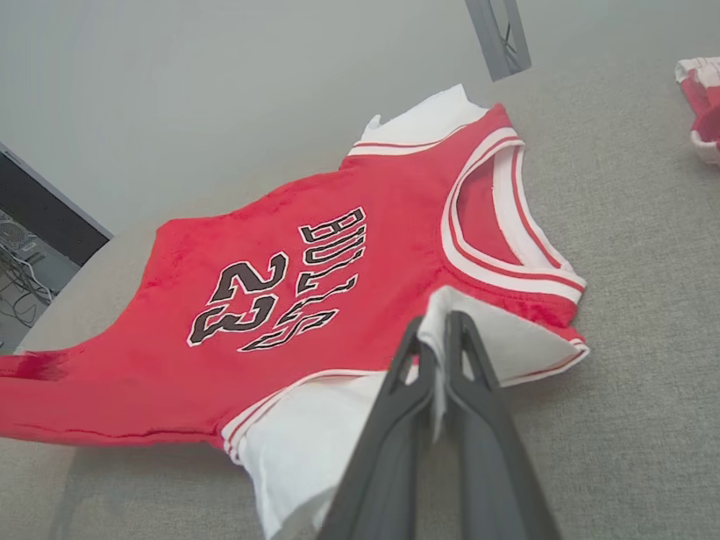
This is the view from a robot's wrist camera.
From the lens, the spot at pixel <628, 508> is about 156mm away.
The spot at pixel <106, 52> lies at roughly 781mm from the camera.
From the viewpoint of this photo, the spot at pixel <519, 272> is 234mm away.
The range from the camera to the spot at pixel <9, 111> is 893mm.
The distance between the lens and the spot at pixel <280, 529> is 136mm.
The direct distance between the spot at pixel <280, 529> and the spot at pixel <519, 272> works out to 167mm.
